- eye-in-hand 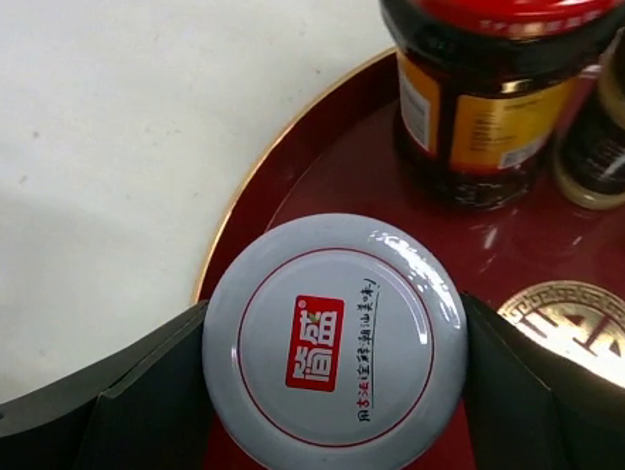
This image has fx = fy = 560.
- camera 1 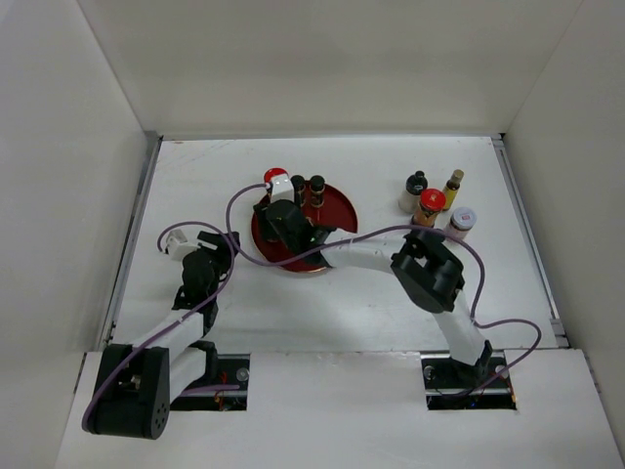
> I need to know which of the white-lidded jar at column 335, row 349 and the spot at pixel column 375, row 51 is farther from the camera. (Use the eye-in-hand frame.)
the spot at pixel column 375, row 51
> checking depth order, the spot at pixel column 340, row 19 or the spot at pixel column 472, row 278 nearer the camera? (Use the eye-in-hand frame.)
the spot at pixel column 472, row 278
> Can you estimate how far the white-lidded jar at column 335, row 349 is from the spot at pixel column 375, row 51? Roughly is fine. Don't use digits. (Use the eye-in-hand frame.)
nineteen centimetres
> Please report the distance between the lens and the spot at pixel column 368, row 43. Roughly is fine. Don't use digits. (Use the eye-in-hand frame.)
twenty-seven centimetres
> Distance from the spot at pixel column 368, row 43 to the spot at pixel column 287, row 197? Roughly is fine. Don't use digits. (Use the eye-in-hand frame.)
nine centimetres
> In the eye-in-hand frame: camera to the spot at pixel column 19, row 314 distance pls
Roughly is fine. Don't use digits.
twenty-six centimetres
